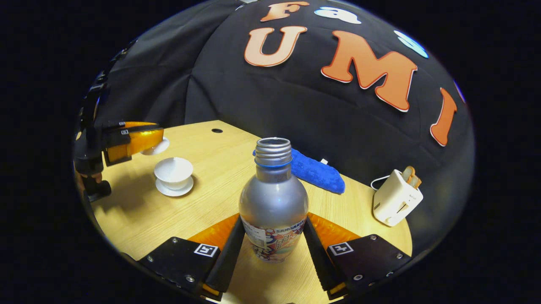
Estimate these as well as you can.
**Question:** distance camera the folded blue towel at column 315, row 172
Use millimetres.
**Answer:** Roughly 437 mm.

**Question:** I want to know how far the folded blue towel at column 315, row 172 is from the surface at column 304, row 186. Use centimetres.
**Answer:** Just about 6.7 cm.

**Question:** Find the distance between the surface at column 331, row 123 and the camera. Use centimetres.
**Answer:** I'd estimate 46.2 cm.

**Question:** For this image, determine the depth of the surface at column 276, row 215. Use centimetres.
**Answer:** I'd say 8.7 cm.

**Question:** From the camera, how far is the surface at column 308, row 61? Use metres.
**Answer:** Roughly 0.381 m from the viewpoint.

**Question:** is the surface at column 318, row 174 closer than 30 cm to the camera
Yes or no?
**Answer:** no

